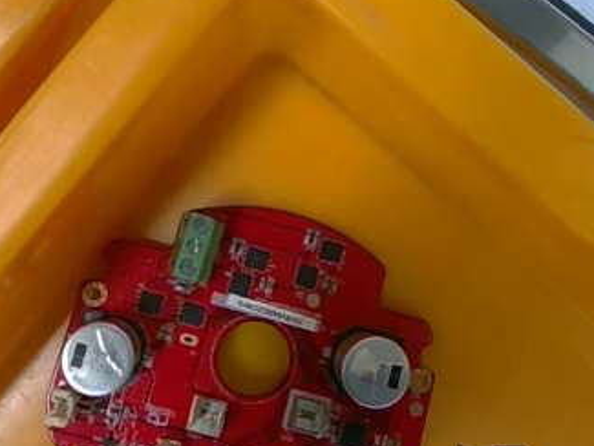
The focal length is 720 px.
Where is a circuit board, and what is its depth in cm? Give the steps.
Location: (245, 415)
Opposite edges: (59, 360), (420, 442)
Size in the image = √((420 - 59)² + (442 - 360)²) = 370 px
Actual size ≈ 8.9 cm
Distance from the camera = focal length × actual size / size in the image = 720 × 8.9 / 370 = 17.3 cm
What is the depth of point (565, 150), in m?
0.12
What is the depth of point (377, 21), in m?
0.12
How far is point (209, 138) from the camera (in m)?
0.19
